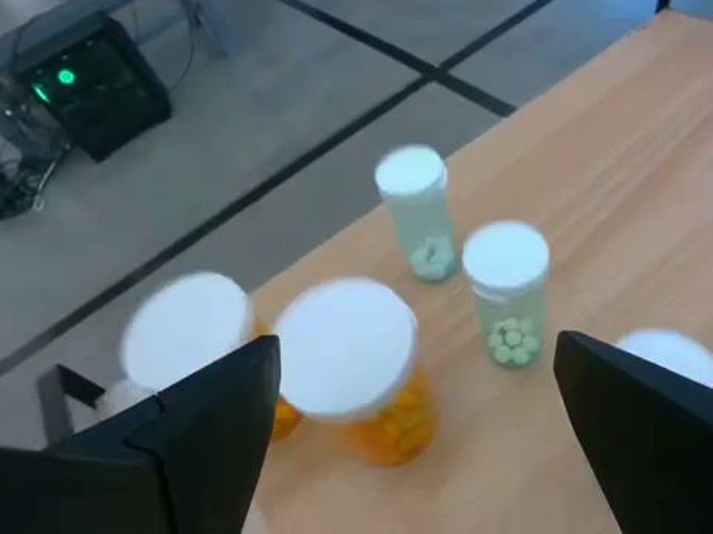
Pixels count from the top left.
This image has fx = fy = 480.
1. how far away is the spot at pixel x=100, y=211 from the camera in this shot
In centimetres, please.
The camera is 209.7 cm from the spot at pixel x=100, y=211.
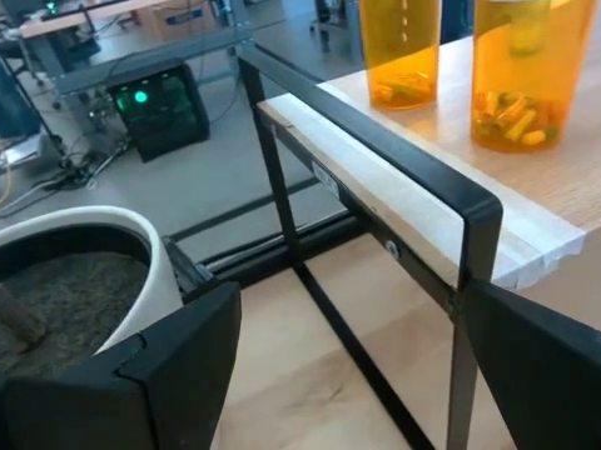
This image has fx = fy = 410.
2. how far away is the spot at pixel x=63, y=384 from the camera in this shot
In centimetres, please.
The camera is 4.4 cm from the spot at pixel x=63, y=384.
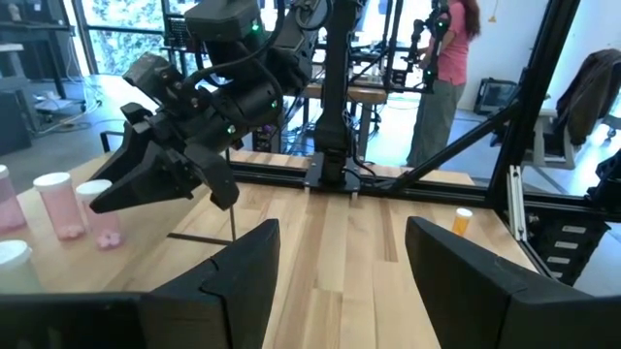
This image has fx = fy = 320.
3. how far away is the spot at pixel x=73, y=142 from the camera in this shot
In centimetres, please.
The camera is 292.1 cm from the spot at pixel x=73, y=142.
